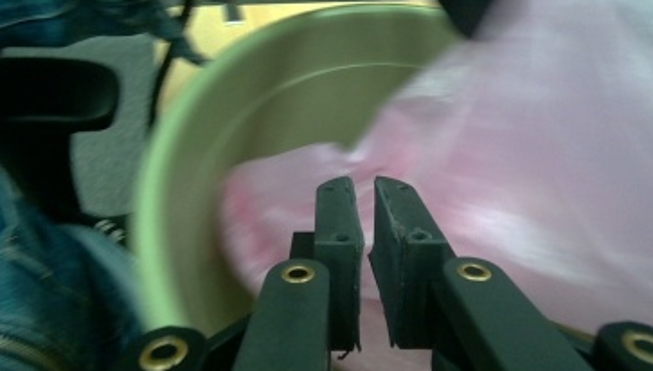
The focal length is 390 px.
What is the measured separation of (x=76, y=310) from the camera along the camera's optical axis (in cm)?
25.1

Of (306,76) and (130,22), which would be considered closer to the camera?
(306,76)

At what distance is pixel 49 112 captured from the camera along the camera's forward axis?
0.360 meters

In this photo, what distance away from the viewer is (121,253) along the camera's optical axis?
0.364m

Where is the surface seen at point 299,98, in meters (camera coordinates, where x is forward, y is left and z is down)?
(0.203, 0.014, -0.045)

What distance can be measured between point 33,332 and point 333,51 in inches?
8.50

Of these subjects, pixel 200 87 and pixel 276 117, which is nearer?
pixel 200 87

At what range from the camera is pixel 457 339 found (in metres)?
0.061

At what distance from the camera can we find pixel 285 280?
0.219ft

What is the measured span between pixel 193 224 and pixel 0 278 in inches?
6.20

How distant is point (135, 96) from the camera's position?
4.261 feet

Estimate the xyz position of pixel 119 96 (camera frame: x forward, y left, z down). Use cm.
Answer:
(40.2, 21.3, -9.2)

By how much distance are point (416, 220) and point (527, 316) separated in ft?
0.094

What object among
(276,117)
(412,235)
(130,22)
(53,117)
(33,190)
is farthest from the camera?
(33,190)

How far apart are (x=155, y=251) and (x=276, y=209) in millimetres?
64

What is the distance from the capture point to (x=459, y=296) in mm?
61

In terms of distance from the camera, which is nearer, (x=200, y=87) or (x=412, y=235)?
(x=412, y=235)

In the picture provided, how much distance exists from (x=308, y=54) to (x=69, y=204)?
1.274ft

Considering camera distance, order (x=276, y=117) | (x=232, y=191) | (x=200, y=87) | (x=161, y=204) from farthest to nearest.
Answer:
1. (x=276, y=117)
2. (x=232, y=191)
3. (x=200, y=87)
4. (x=161, y=204)

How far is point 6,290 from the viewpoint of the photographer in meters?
0.208

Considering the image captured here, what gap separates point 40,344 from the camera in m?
0.208

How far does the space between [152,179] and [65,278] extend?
0.196 meters

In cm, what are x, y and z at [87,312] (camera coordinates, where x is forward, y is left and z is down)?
(26.5, 16.3, 8.6)
